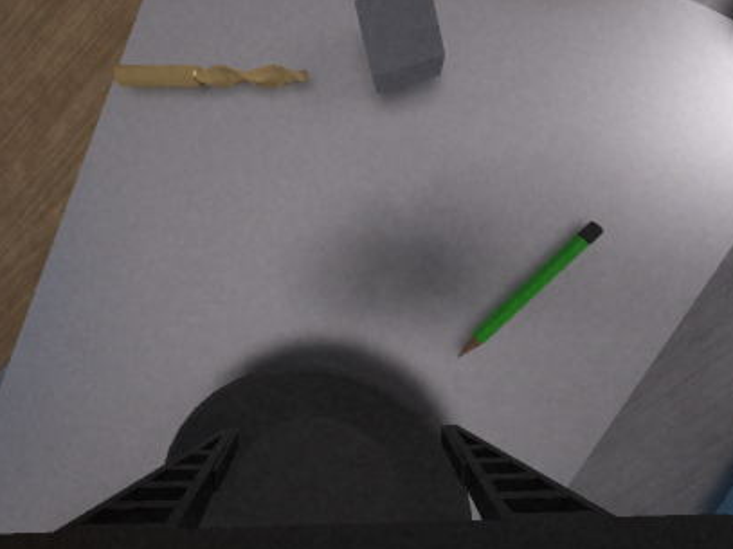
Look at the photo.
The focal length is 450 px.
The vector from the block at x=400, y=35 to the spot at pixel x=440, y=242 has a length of 10.1 centimetres.
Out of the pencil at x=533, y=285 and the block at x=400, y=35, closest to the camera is the block.
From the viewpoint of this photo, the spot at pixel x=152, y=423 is 27.5 centimetres away.
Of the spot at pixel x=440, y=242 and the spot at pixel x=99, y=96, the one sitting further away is the spot at pixel x=99, y=96.
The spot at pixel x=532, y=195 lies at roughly 23.4 centimetres from the camera.
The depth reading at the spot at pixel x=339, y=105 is 23.5 centimetres.
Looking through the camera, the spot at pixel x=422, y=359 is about 25.3 centimetres away.
